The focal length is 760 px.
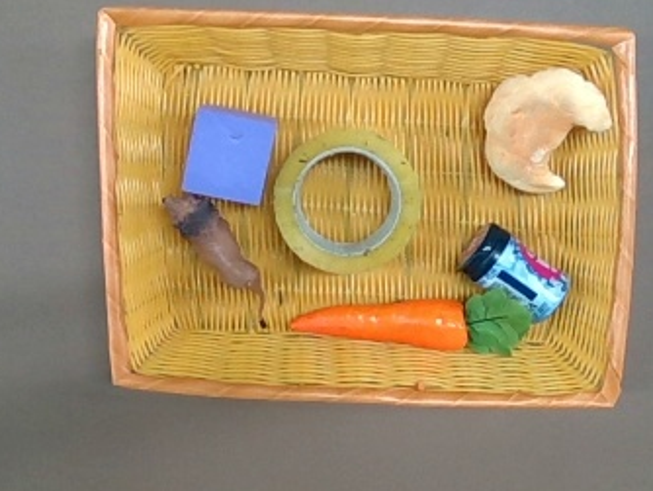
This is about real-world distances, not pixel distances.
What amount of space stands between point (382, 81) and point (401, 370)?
23.1 centimetres

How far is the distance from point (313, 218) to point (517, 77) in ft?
0.64

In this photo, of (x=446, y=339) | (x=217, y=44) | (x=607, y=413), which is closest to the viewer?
(x=217, y=44)

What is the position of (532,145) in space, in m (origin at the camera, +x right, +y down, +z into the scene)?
(0.155, -0.075, 0.567)

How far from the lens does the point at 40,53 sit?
613 millimetres

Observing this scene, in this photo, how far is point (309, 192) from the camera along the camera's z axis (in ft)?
2.03

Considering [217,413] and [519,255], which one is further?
[217,413]

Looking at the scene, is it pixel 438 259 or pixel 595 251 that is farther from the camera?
pixel 438 259

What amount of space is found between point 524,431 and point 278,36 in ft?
1.26

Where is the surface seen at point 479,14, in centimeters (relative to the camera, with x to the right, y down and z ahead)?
(12.3, -18.5, 60.6)

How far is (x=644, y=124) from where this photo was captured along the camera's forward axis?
61.4cm

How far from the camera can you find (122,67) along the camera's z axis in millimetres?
553

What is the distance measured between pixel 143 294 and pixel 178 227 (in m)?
0.07

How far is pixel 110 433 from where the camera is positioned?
648 millimetres

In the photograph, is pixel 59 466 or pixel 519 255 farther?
pixel 59 466

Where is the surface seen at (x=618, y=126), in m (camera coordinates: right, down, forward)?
(0.217, -0.088, 0.558)

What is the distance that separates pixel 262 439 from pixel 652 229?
37.2 centimetres

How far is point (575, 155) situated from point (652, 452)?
27.2cm

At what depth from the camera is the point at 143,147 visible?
583mm

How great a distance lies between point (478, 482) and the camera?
651mm

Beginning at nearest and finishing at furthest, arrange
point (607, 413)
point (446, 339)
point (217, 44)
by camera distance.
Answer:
point (217, 44) → point (446, 339) → point (607, 413)

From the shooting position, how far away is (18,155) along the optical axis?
623 millimetres

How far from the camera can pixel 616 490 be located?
2.134 feet
